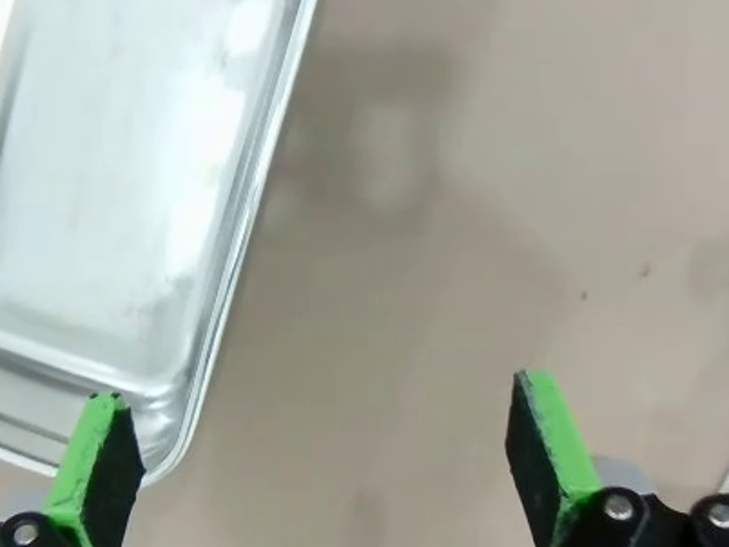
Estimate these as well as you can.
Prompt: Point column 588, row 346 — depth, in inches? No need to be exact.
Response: 10 inches.

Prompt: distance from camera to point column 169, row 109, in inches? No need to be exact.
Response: 8 inches.

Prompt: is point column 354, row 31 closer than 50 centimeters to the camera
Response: Yep.

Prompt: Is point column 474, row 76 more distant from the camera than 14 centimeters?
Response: Yep.

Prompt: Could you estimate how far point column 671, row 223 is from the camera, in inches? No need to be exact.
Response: 9 inches.

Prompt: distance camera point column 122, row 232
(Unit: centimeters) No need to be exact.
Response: 22 centimeters.

